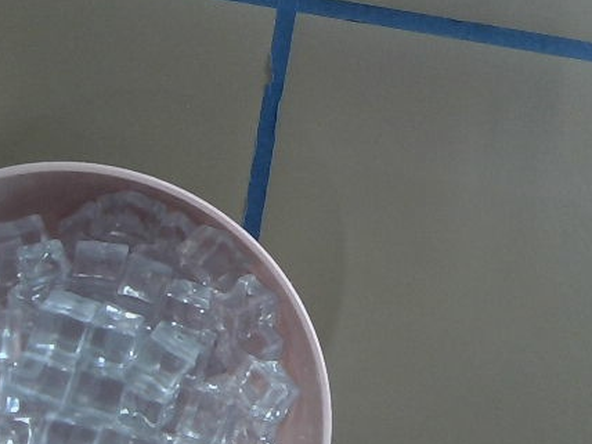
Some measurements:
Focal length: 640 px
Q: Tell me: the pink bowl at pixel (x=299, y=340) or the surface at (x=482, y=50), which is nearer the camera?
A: pink bowl at pixel (x=299, y=340)
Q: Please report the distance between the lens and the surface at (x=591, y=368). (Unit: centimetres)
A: 34.7
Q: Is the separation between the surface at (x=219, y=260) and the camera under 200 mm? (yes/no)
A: No
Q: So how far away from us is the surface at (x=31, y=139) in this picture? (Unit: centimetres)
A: 34.3
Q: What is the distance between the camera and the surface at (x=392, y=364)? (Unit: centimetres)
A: 34.9
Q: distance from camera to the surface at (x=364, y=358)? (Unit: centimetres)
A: 34.9
